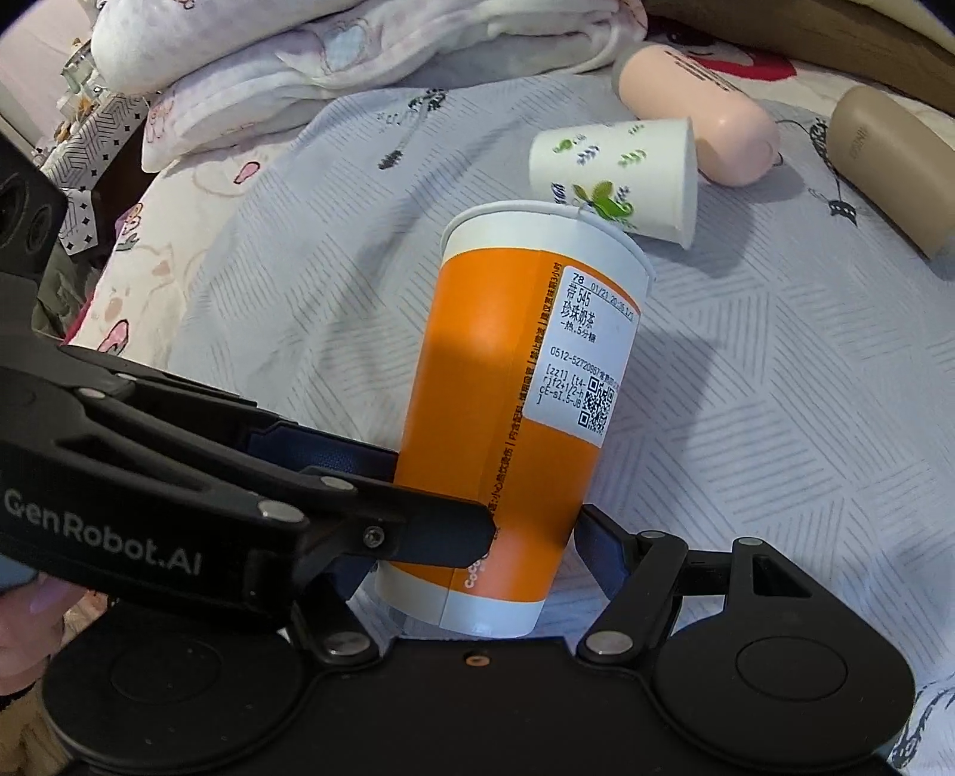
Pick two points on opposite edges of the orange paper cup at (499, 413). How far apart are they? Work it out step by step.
Real size ≈ 5.7 cm
Opposite edges: (413, 387), (600, 445)
Apparent size = √((600 − 413)² + (445 − 387)²) = 196 px
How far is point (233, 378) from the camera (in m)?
0.263
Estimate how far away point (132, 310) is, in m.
0.379
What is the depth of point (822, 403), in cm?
16.0
